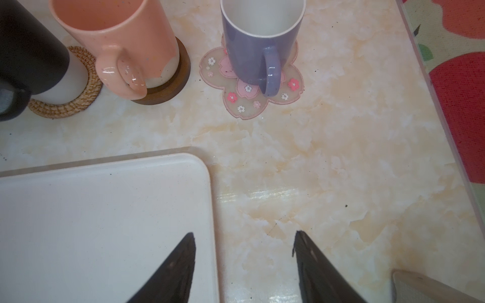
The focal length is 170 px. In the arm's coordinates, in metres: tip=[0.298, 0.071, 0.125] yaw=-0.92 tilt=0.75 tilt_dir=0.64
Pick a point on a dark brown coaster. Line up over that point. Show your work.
Dark brown coaster: pixel (160, 94)
Going straight down, the gripper lands at: (243, 220)
Gap right in the picture ≈ -0.115 m
Gap up in the picture ≈ 0.151 m
Picture right, in the arm's axes = (cos(yaw), sin(yaw)) = (cos(-0.92), sin(-0.92)) = (0.606, -0.796)
Picture up, in the arm's axes = (-sin(yaw), cos(yaw)) = (0.796, 0.606)
Move = gap right * picture right + gap up * picture up = -0.115 * (0.606, -0.796) + 0.151 * (0.796, 0.606) = (0.051, 0.183) m
New position = tip + move = (0.298, 0.071) + (0.051, 0.183) = (0.349, 0.254) m
Length of the move = sqrt(0.051^2 + 0.183^2) = 0.190 m
Lined up to begin with (within 0.02 m)? 0.190 >= 0.02, so no
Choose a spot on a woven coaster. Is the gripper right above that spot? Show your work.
Woven coaster: pixel (49, 110)
Going straight down, the gripper lands at: (243, 220)
Gap right in the picture ≈ -0.266 m
Gap up in the picture ≈ 0.127 m
Picture right, in the arm's axes = (cos(yaw), sin(yaw)) = (cos(-0.92), sin(-0.92)) = (0.606, -0.796)
Picture up, in the arm's axes = (-sin(yaw), cos(yaw)) = (0.796, 0.606)
Move = gap right * picture right + gap up * picture up = -0.266 * (0.606, -0.796) + 0.127 * (0.796, 0.606) = (-0.060, 0.289) m
New position = tip + move = (0.298, 0.071) + (-0.060, 0.289) = (0.238, 0.360) m
Length of the move = sqrt((-0.060)^2 + 0.289^2) = 0.295 m
Lined up (within 0.02 m)? 0.295 >= 0.02, so no
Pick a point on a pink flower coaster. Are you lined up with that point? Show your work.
Pink flower coaster: pixel (245, 100)
Going straight down, the gripper lands at: (243, 220)
Gap right in the picture ≈ 0.000 m
Gap up in the picture ≈ 0.151 m
Picture right, in the arm's axes = (cos(yaw), sin(yaw)) = (cos(-0.92), sin(-0.92)) = (0.606, -0.796)
Picture up, in the arm's axes = (-sin(yaw), cos(yaw)) = (0.796, 0.606)
Move = gap right * picture right + gap up * picture up = 0.000 * (0.606, -0.796) + 0.151 * (0.796, 0.606) = (0.120, 0.092) m
New position = tip + move = (0.298, 0.071) + (0.120, 0.092) = (0.418, 0.163) m
Length of the move = sqrt(0.120^2 + 0.092^2) = 0.151 m
Lined up (within 0.02 m)? 0.151 >= 0.02, so no
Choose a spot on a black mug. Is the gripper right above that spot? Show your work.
Black mug: pixel (43, 73)
Going straight down, the gripper lands at: (243, 220)
Gap right in the picture ≈ -0.229 m
Gap up in the picture ≈ 0.148 m
Picture right, in the arm's axes = (cos(yaw), sin(yaw)) = (cos(-0.92), sin(-0.92)) = (0.606, -0.796)
Picture up, in the arm's axes = (-sin(yaw), cos(yaw)) = (0.796, 0.606)
Move = gap right * picture right + gap up * picture up = -0.229 * (0.606, -0.796) + 0.148 * (0.796, 0.606) = (-0.021, 0.272) m
New position = tip + move = (0.298, 0.071) + (-0.021, 0.272) = (0.277, 0.343) m
Length of the move = sqrt((-0.021)^2 + 0.272^2) = 0.273 m
Lined up (within 0.02 m)? 0.273 >= 0.02, so no
